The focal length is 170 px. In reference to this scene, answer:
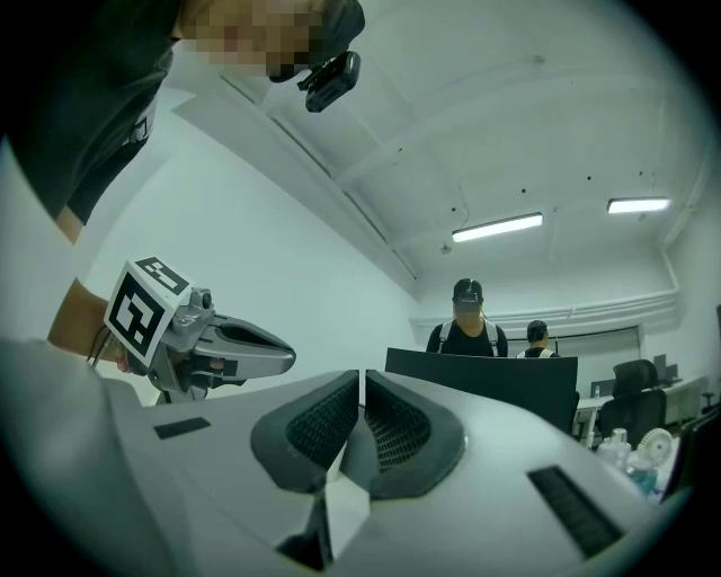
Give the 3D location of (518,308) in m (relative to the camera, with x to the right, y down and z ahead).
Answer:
(2.632, 0.353, 2.258)

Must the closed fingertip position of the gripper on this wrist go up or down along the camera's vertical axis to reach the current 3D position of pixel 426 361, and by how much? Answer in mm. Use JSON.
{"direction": "down", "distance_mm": 197}

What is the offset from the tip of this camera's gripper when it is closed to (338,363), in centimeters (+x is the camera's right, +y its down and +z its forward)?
(-26.0, 78.5, 165.8)

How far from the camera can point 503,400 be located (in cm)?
33.7

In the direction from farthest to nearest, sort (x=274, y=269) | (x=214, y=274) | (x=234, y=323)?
(x=274, y=269)
(x=214, y=274)
(x=234, y=323)

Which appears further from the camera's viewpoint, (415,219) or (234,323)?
(415,219)

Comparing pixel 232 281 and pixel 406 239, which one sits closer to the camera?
pixel 232 281

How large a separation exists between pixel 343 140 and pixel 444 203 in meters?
1.73

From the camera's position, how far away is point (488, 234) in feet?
6.14

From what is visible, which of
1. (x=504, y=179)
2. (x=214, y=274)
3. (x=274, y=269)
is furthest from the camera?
(x=504, y=179)

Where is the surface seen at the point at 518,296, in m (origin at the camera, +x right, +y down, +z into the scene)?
(2.680, 0.165, 2.309)

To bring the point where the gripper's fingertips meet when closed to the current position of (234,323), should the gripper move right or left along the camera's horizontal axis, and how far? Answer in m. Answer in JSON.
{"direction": "left", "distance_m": 0.146}

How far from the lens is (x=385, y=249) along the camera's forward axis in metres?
3.17

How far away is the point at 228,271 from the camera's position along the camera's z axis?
1.10 m

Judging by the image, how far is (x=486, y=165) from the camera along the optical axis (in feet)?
5.23

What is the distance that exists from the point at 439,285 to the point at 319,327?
280.6 centimetres

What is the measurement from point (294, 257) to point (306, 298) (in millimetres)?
415

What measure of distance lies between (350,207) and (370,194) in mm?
413

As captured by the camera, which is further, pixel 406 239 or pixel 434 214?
pixel 406 239

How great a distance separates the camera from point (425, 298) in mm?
3603

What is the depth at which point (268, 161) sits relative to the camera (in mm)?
1673

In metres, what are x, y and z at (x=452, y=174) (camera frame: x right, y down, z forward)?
(1.199, -1.519, 1.872)

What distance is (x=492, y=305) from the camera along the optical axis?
101.85 inches

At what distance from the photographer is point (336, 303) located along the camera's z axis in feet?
6.17

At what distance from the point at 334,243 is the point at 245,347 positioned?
1.97 m

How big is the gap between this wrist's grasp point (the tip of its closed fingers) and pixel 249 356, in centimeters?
10.0

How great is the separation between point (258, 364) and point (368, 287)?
2.24m
